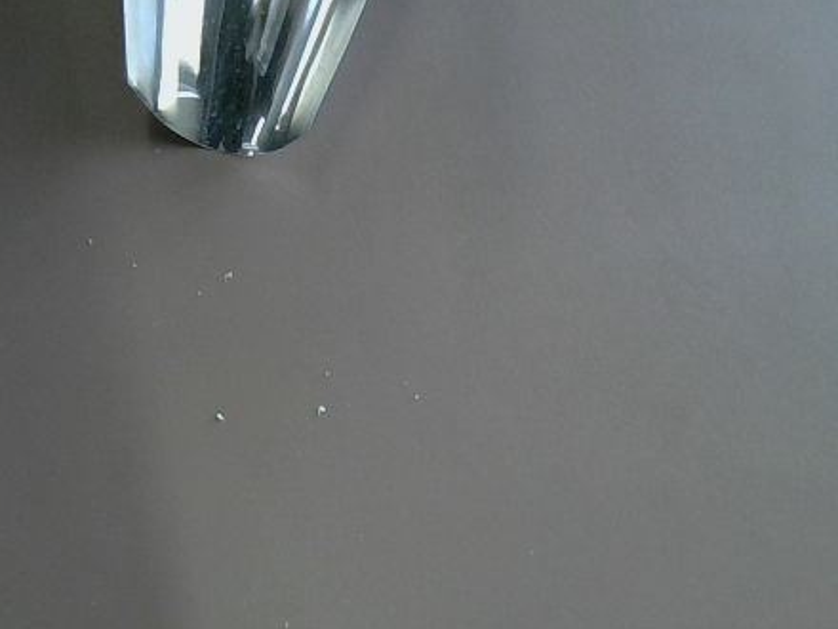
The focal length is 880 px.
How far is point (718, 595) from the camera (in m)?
0.365
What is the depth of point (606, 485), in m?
0.358
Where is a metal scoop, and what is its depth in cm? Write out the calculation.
Location: (254, 14)
Endpoints: (124, 27), (355, 27)
Size in pixels = 355 - 124 = 231 px
Actual size: about 8.0 cm
Depth = focal length * actual size / size in pixels = 880 * 8.0 / 231 = 30.5 cm
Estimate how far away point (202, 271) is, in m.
0.340
